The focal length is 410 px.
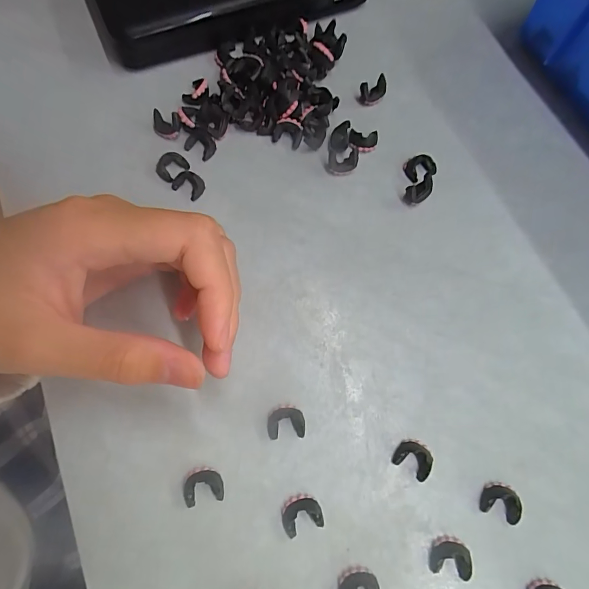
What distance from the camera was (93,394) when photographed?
0.180 metres

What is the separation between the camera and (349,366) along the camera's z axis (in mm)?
190

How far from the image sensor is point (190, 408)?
0.587ft

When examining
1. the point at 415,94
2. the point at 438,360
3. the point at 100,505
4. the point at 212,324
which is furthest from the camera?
the point at 415,94

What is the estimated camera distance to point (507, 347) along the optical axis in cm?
19.6

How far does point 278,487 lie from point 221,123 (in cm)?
18.1

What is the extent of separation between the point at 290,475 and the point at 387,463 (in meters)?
0.042

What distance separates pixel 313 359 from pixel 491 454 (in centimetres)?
8.8

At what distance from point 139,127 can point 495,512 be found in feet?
0.829

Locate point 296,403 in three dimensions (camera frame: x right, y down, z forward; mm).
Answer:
(1, 48, 184)

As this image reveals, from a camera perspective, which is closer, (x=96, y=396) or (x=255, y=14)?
(x=96, y=396)

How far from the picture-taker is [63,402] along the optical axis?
178 mm

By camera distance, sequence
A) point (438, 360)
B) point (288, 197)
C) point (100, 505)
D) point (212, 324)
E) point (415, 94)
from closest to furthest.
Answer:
point (212, 324)
point (100, 505)
point (438, 360)
point (288, 197)
point (415, 94)

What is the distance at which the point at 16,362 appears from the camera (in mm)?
138

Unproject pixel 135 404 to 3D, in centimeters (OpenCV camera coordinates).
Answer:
(-6.9, 4.8, 18.0)

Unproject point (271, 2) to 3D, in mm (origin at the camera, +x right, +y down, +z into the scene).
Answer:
(-12, -158, 224)

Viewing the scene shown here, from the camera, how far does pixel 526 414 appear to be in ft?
0.613

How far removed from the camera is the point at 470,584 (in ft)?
0.543

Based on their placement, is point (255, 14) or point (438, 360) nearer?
point (438, 360)

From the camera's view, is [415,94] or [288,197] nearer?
[288,197]

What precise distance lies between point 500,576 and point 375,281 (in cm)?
13.3

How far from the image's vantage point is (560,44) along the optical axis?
0.739 ft

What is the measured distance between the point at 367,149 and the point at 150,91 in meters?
0.121
